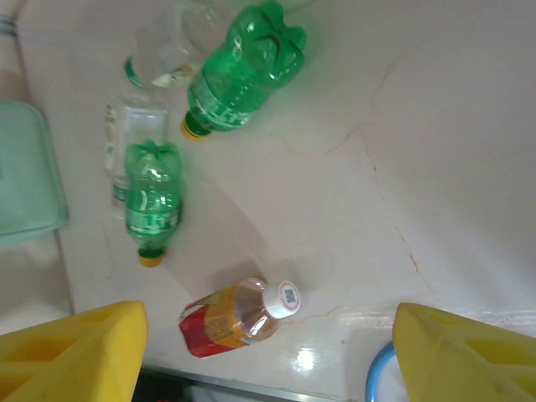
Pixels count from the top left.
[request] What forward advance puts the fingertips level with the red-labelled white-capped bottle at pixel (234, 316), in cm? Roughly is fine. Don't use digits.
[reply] Fourteen centimetres.
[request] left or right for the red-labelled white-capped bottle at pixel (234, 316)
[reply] Left.
